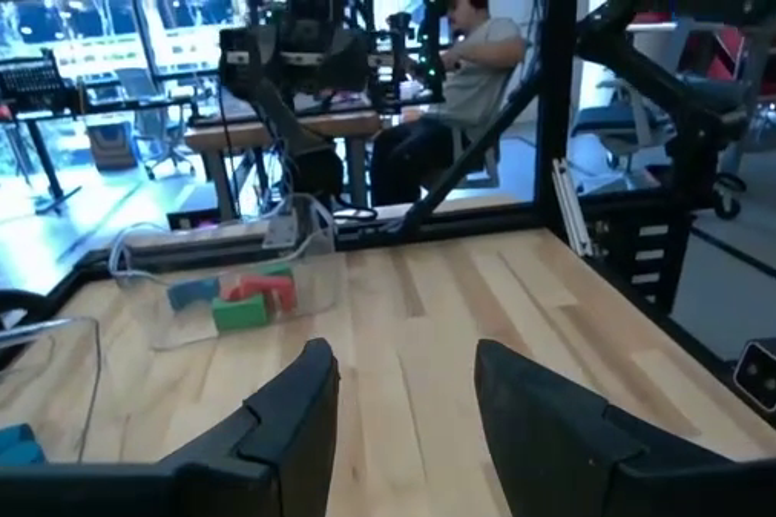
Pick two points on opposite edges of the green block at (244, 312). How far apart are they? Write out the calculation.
True span ≈ 6.0 cm
Endpoints: (214, 315), (266, 311)
Apparent span = sqrt((266 - 214)^2 + (315 - 311)^2) = 52 px
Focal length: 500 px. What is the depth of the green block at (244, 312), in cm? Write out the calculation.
Depth = focal length * true span / apparent span = 500 * 6.0 / 52 = 57.7 cm
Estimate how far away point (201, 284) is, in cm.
64.9
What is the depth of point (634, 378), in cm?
44.8
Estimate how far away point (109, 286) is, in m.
0.75
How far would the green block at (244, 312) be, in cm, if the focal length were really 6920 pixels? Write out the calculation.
Depth = focal length * true span / apparent span = 6920 * 6.0 / 52 = 798.5 cm
